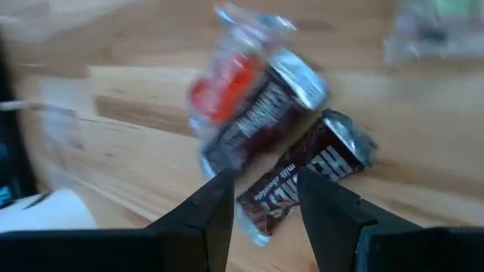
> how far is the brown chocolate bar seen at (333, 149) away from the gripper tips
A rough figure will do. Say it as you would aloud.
one inch
